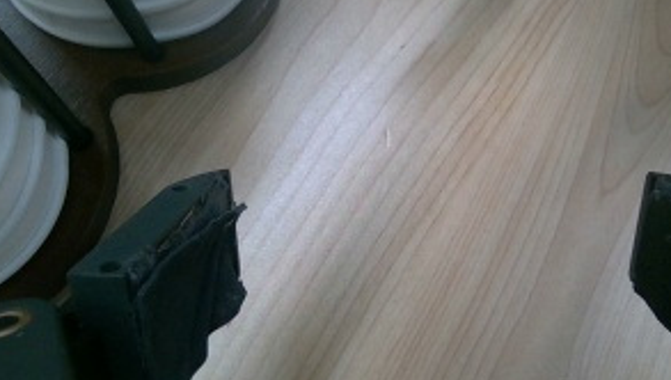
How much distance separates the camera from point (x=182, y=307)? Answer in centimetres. 8.0 cm
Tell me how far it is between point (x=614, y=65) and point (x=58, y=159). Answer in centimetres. 20.6 cm
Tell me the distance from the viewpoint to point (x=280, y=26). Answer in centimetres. 19.6 cm
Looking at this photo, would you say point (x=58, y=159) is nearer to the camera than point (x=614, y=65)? yep
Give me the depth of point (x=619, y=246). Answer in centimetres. 17.0 cm
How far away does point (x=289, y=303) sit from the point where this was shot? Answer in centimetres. 16.1 cm
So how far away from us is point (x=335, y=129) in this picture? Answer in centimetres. 18.2 cm
